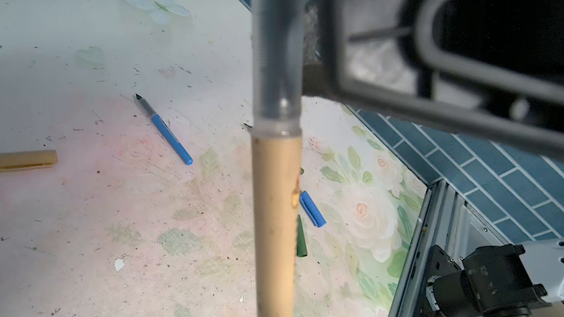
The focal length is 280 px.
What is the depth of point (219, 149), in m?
0.418
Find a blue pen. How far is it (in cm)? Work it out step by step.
Location: (159, 124)
Edges: (136, 94), (191, 164)
Span in the image = √((191 − 136)² + (164 − 94)²) = 89 px
Real span ≈ 12.4 cm
Depth = focal length × real span ÷ span in the image = 280 × 12.4 ÷ 89 = 39.0 cm
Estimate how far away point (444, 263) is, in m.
0.510
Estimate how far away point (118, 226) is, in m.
0.306
